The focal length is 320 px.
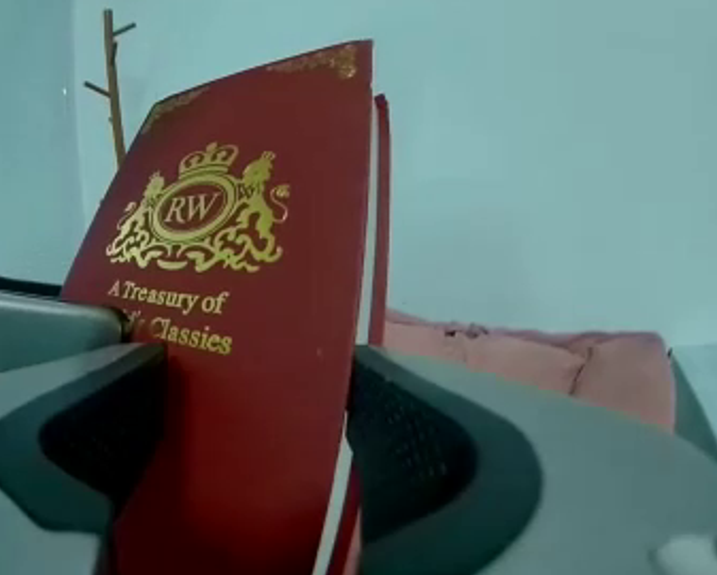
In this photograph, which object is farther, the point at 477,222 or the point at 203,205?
the point at 477,222

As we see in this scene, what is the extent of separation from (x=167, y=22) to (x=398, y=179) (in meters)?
1.124

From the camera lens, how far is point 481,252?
2.514 ft

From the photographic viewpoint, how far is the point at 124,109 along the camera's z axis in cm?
107.9

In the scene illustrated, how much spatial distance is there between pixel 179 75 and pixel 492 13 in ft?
3.524

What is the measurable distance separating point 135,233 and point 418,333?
579mm

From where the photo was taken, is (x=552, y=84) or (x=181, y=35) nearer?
(x=552, y=84)

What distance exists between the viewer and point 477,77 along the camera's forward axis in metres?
0.622

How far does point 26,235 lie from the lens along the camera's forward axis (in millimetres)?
789

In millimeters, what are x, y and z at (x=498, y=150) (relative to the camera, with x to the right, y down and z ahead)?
(321, -279, 670)

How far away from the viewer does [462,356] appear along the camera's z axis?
1.966ft

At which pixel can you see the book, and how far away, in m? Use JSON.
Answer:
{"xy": [235, 299], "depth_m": 0.100}

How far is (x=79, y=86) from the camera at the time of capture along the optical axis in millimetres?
790

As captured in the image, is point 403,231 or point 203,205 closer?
point 203,205

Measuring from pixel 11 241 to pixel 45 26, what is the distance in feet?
2.917

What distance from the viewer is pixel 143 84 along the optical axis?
3.210ft

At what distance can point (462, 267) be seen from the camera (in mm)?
797

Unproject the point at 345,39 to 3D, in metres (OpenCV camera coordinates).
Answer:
(0.002, -0.625, 0.676)
